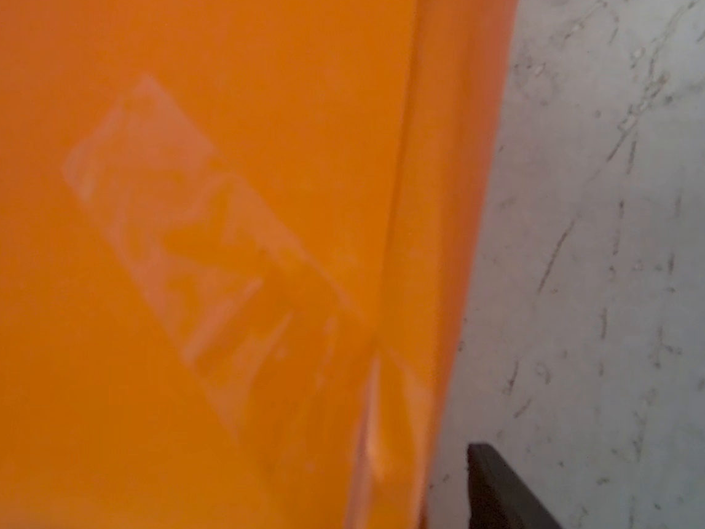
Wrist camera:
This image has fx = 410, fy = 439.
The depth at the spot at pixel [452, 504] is 12.0 centimeters.
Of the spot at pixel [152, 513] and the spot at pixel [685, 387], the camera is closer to the spot at pixel [685, 387].
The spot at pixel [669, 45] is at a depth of 11.0 centimeters.
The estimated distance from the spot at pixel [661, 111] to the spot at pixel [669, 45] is 1.7 centimeters.
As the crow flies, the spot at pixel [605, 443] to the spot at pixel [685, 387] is 2.2 centimeters.
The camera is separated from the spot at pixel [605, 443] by 11.0 centimeters.
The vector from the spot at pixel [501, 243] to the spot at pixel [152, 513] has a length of 13.0 centimeters.
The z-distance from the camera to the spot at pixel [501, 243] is 12.0 centimeters.
